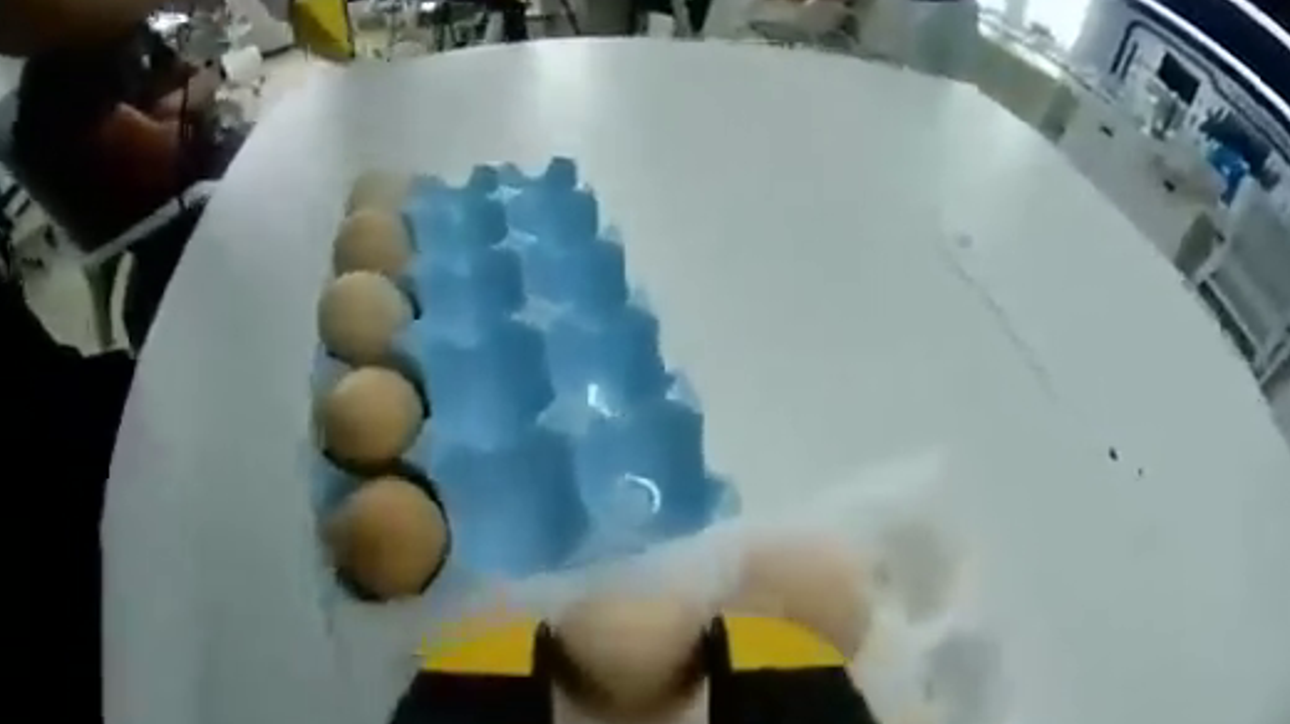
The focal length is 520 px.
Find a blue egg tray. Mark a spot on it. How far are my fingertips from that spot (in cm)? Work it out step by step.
Where the fingertips would meet: pixel (675, 588), depth: about 12.8 cm
Blue egg tray: pixel (556, 447), depth: about 17.2 cm
Forward = object depth - fingertip depth = 17.2 - 12.8 = 4.4 cm
Right of the fingertips: about -3.6 cm
Down from the fingertips: about -3.1 cm
Distance = sqrt(forward^2 + right^2 + down^2) = sqrt(4.4^2 + (-3.6)^2 + (-3.1)^2) = 6.5 cm
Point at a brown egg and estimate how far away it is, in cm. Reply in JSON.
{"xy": [385, 531], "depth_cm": 13.7}
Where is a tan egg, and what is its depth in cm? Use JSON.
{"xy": [363, 308], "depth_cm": 18.2}
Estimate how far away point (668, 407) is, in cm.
18.9
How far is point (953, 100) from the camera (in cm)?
63.1
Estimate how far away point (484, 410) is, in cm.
18.2
